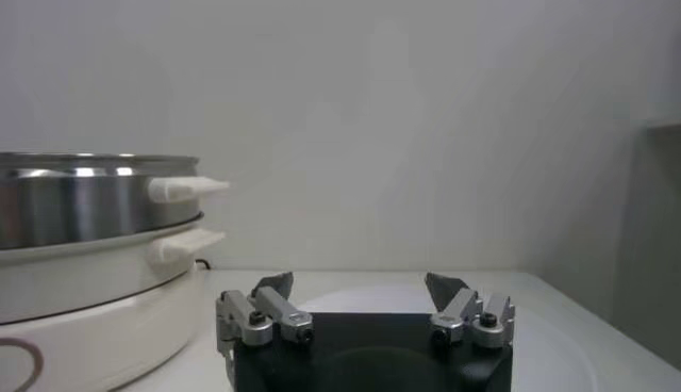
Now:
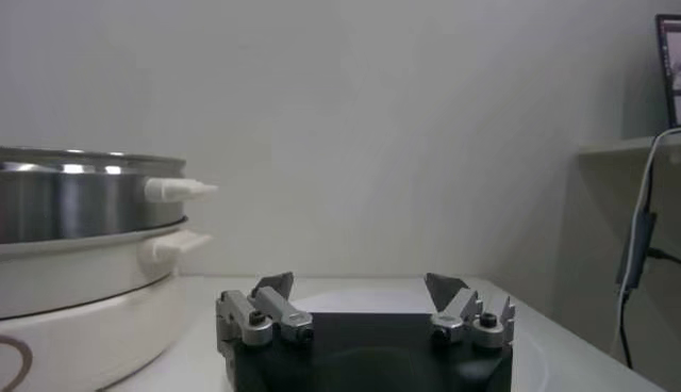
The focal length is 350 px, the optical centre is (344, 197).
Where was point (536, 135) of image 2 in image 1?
[590, 112]
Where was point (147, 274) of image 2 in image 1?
[158, 274]
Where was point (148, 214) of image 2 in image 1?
[157, 214]
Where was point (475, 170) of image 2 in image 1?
[516, 155]
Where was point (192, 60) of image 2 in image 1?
[213, 53]
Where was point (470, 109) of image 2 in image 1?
[510, 86]
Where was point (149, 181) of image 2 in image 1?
[152, 182]
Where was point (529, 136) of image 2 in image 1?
[581, 114]
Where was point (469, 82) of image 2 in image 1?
[509, 56]
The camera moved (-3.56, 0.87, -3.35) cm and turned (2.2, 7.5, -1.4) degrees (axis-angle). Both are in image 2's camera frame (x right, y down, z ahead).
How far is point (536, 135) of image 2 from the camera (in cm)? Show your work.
Same point in image 1: (590, 112)
Lens distortion: small
Without the rotation = (590, 112) rotated by (-2.2, -7.5, 1.4) degrees = (527, 137)
Parallax in x = 527 − 536 = -9 px, too small to triangulate
Depth ≈ 74.9 cm
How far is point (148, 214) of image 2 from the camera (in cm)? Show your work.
Same point in image 1: (157, 214)
Lens distortion: small
Without the rotation = (157, 214) rotated by (-2.2, -7.5, 1.4) degrees = (92, 224)
Parallax in x = 92 − 148 = -56 px
Pixels from centre = 92 − 344 = -252 px
Depth = (focal length × move right − pixels from centre × move ahead) ÷ parallax = (350 × (-3.56) − (-252) × (-3.35)) ÷ (-56) = (-1246 − 844.2) ÷ (-56) = -2090.2 ÷ (-56) = 37.3 cm
